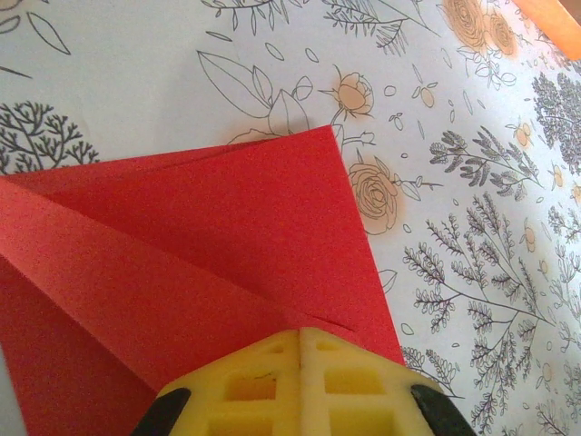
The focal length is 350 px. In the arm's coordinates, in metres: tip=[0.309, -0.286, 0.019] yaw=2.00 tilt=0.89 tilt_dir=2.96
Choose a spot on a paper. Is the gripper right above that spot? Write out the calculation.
Paper: at (210, 236)
Going straight down, the gripper lands at: (288, 346)
Gap right in the image: about -0.026 m
Gap up in the image: about 0.028 m
Image right, in the arm's axes = (cos(yaw), sin(yaw)) = (cos(2.00), sin(2.00)) = (-0.416, 0.909)
Image up, in the arm's axes = (-sin(yaw), cos(yaw)) = (-0.909, -0.416)
Move = gap right * image right + gap up * image up = -0.026 * (-0.416, 0.909) + 0.028 * (-0.909, -0.416) = (-0.015, -0.035) m
New position = tip + move = (0.309, -0.286) + (-0.015, -0.035) = (0.294, -0.321) m
Length of the move = sqrt((-0.015)^2 + (-0.035)^2) = 0.038 m
Lined up (within 0.02 m)? 0.038 >= 0.02, so no
